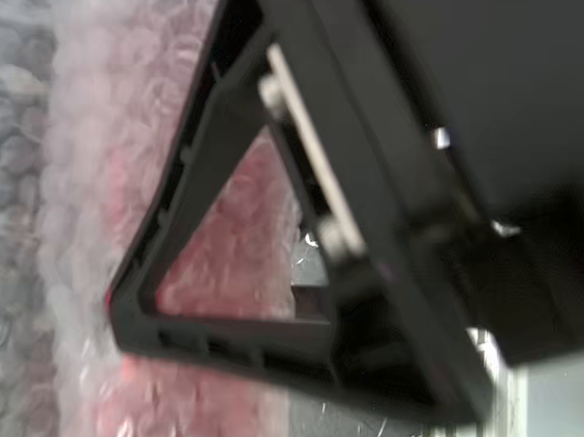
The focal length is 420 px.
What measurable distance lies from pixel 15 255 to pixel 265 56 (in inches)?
4.14

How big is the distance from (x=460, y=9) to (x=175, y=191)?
0.188 ft

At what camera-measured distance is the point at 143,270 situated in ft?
0.315

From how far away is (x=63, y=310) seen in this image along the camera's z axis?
0.128 metres

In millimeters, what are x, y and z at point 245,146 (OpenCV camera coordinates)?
(-10, -14, 87)

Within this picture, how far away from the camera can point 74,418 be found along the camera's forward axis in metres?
0.127

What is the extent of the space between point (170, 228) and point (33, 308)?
0.232 ft

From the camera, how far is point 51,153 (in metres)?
0.128

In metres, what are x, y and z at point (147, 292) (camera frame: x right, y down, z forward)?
(-0.036, 0.017, 0.099)

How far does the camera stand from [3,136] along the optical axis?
0.120 meters

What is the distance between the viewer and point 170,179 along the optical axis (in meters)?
0.086

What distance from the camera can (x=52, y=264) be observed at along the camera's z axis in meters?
0.127

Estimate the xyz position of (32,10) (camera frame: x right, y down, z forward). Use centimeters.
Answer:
(-8.4, -6.3, 12.7)

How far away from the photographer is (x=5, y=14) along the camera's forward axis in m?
0.122

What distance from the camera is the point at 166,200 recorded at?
3.46 inches
